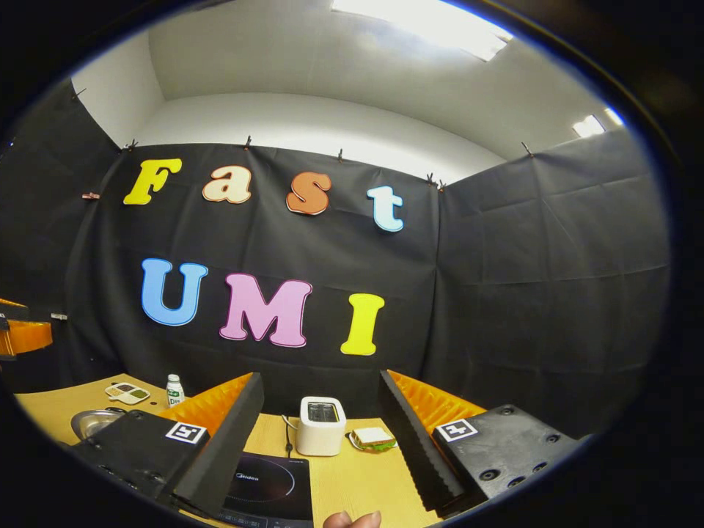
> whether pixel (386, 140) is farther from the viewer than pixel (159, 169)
yes
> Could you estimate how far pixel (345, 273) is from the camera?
approx. 102.5 cm
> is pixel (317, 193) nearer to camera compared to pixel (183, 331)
no
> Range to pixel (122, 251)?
approx. 68.7 cm
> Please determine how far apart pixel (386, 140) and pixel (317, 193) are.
approx. 100.1 cm
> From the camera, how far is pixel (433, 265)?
approx. 115.8 cm
